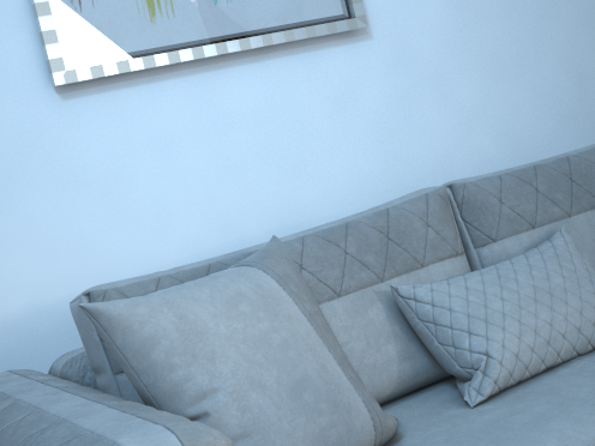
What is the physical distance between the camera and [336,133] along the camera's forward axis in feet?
10.2

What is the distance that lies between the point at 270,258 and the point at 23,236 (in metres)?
0.82

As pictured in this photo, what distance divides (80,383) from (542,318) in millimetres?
996

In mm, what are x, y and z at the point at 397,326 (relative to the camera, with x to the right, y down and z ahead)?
(222, 229, 2362)

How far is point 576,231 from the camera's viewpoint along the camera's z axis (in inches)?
105

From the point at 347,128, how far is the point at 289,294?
1.16 metres

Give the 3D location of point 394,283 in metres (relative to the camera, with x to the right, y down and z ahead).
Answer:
(0.22, 0.14, 2.39)

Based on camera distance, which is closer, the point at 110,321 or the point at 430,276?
the point at 110,321

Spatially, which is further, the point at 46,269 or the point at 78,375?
the point at 46,269

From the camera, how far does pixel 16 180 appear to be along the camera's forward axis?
2.68 meters

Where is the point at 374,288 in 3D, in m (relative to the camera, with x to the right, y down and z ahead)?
(0.17, 0.14, 2.37)

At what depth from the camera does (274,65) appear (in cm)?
303

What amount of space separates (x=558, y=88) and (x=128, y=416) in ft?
7.63

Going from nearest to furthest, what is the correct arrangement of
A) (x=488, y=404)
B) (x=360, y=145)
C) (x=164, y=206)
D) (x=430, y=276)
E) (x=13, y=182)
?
(x=488, y=404), (x=430, y=276), (x=13, y=182), (x=164, y=206), (x=360, y=145)

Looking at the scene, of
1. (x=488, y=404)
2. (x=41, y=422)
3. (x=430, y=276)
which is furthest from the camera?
(x=430, y=276)

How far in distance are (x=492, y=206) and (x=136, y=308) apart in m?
1.06

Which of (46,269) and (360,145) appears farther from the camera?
(360,145)

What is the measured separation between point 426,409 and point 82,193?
107cm

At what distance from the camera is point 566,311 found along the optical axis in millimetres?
2328

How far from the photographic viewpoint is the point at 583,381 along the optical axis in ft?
7.12

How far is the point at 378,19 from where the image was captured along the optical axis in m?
3.20

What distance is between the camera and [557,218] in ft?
8.69

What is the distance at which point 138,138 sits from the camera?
9.28 feet
